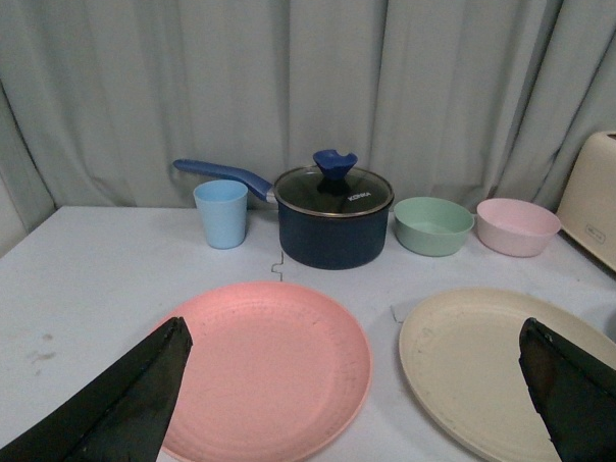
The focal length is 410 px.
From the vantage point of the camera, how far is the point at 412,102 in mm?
579

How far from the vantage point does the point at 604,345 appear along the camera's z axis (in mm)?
409

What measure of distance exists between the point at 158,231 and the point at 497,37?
1.837 feet

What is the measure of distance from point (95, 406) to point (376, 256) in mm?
533

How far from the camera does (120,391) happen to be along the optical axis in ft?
0.238

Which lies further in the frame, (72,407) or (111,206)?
(111,206)

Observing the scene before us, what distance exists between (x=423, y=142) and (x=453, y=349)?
319 millimetres

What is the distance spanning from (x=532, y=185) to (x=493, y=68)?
8.19 inches

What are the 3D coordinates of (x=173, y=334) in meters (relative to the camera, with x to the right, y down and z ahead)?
(-0.030, 0.023, 0.091)

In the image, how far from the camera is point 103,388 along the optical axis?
73mm

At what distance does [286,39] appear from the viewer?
21.29 inches

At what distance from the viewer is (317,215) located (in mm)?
512

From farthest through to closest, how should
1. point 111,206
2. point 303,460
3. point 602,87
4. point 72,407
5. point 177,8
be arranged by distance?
1. point 111,206
2. point 602,87
3. point 177,8
4. point 303,460
5. point 72,407

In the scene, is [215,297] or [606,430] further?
[215,297]

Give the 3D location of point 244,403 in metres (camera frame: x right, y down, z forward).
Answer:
(-0.059, 0.160, 0.375)

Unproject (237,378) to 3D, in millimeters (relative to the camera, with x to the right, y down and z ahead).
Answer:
(-70, 146, 399)

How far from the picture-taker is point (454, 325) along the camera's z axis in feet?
1.486

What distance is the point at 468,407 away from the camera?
14.28 inches

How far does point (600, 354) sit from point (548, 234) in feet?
0.787

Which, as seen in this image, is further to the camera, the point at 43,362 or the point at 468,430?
the point at 43,362

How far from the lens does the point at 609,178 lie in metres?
0.553

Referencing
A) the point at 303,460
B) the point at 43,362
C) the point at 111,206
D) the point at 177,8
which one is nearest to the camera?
the point at 303,460

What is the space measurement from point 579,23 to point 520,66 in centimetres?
8.0
